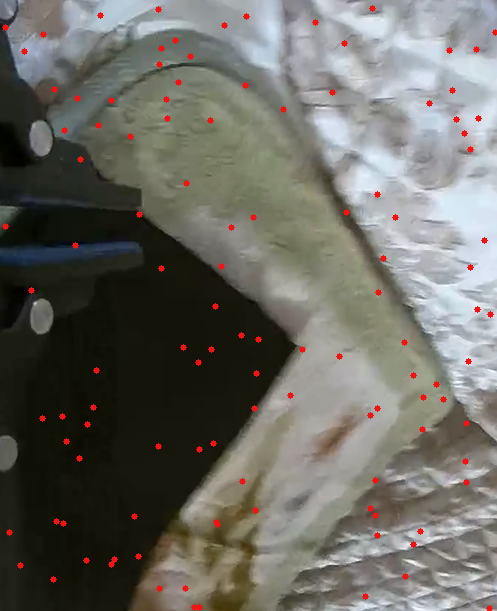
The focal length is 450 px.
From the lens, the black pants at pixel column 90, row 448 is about 0.179 m away.
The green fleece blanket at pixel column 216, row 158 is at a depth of 0.172 m.
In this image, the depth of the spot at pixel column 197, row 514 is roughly 0.283 m.
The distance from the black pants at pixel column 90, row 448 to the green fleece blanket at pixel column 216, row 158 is 0.134 m.
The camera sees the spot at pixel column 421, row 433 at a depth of 0.465 m.
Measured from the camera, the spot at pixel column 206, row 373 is 0.216 m away.
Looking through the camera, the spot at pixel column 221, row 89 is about 0.160 m away.
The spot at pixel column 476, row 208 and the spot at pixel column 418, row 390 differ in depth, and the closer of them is the spot at pixel column 476, row 208.
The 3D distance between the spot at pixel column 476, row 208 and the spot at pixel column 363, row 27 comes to 0.109 m.
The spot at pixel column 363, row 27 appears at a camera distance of 0.188 m.
